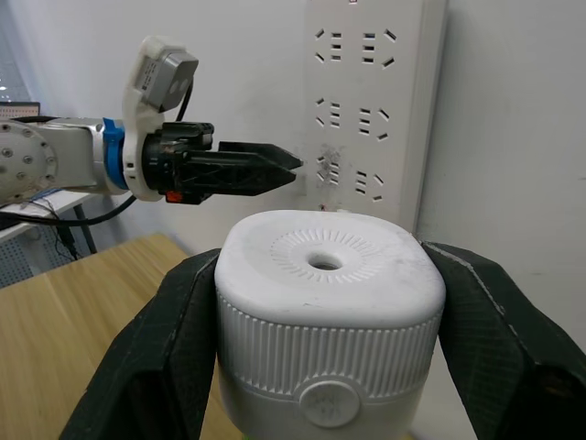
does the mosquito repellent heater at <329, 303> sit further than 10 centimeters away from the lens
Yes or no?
No.
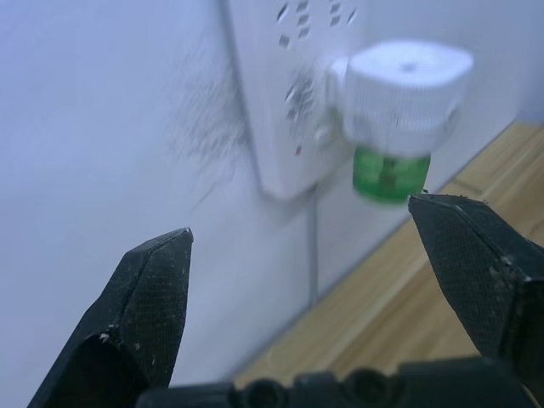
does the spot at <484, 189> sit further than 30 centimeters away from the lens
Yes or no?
Yes.
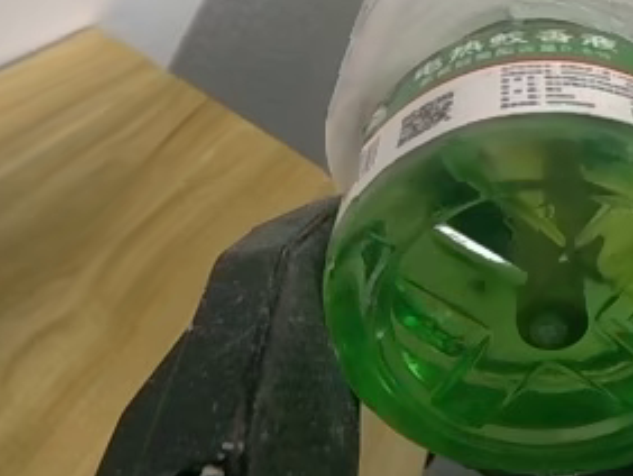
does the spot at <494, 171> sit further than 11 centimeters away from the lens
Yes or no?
No.
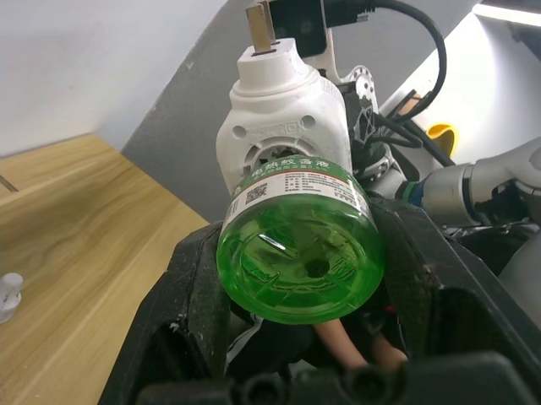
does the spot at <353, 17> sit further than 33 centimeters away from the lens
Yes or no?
No.
